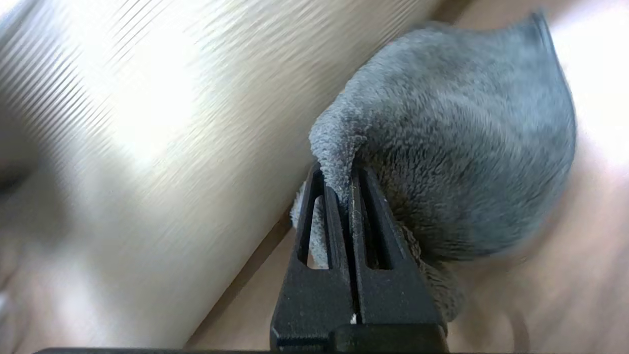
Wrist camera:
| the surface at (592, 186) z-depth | 18.6 cm |
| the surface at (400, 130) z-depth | 14.1 cm |
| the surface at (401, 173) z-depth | 14.7 cm |
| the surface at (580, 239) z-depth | 19.2 cm |
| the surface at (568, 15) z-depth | 18.7 cm |
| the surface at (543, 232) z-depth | 19.2 cm |
